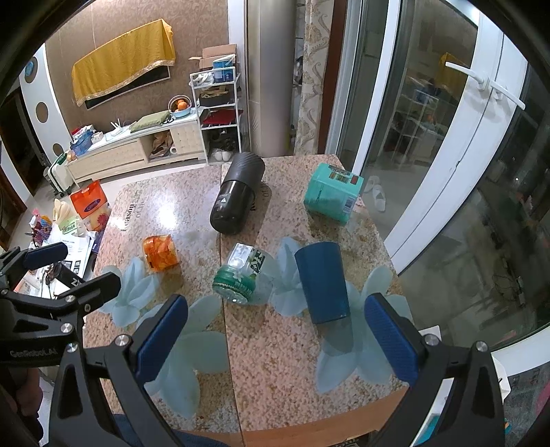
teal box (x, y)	(333,193)
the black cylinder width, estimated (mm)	74
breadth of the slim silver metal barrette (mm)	no slim silver metal barrette in this image
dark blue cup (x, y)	(322,283)
